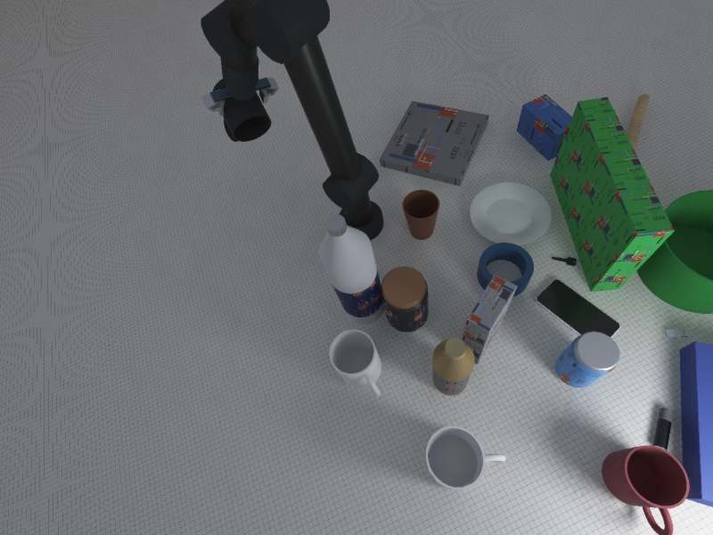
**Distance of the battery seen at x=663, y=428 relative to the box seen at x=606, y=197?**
39.2 cm.

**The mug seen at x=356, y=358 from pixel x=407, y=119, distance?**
64.4 cm.

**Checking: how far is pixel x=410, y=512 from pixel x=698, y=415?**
48.1 cm.

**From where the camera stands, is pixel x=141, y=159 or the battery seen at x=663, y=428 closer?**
The battery seen at x=663, y=428.

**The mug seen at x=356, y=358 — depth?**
80.9 cm.

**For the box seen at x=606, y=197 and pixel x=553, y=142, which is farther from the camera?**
Pixel x=553, y=142.

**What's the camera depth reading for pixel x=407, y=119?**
106.9 cm.

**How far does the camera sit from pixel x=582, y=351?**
63.6 cm.

